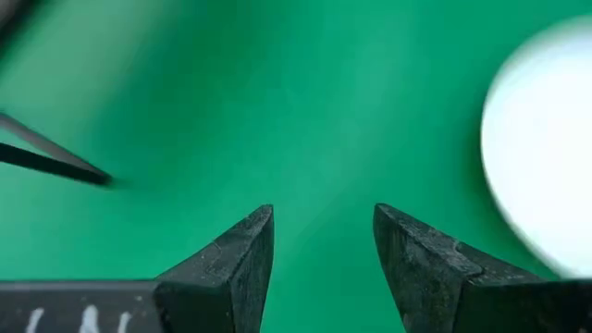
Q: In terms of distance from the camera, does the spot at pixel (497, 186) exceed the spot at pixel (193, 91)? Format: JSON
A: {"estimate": false}
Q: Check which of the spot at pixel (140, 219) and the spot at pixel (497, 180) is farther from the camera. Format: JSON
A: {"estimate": "spot at pixel (140, 219)"}
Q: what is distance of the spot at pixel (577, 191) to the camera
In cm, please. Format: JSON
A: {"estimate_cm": 20.0}
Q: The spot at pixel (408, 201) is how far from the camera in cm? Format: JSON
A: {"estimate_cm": 21.8}
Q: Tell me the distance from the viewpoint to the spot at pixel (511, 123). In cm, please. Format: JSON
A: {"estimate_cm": 21.4}
